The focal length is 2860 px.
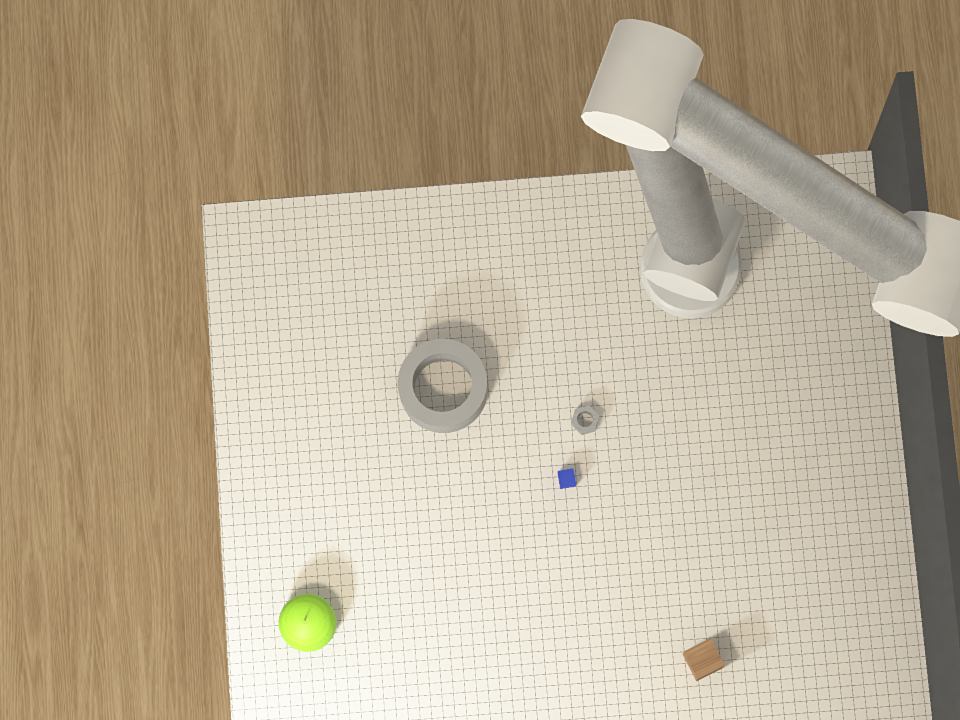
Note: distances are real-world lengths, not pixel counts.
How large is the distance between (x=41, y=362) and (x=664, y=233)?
1495mm

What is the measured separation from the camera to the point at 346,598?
3.620m

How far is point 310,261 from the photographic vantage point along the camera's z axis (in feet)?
12.170

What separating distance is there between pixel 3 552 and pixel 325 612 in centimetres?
110.6

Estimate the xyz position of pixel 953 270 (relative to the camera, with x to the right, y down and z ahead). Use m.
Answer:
(0.507, -0.096, 3.056)

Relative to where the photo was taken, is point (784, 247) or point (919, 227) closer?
point (919, 227)

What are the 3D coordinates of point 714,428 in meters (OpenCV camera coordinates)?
(0.300, 0.088, 3.650)

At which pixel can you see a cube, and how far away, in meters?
[703,659], 3.553 meters

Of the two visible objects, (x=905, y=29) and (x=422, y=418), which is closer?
(x=422, y=418)

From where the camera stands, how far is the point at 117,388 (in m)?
4.561

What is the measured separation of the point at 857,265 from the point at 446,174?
5.328 ft

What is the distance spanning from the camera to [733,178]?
3.013m

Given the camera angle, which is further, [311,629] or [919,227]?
[311,629]

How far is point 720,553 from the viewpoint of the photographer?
11.868 ft

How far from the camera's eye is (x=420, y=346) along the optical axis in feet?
11.921

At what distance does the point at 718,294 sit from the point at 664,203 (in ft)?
1.006

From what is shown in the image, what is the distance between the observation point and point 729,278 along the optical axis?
365.2 cm

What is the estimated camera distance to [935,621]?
11.372ft
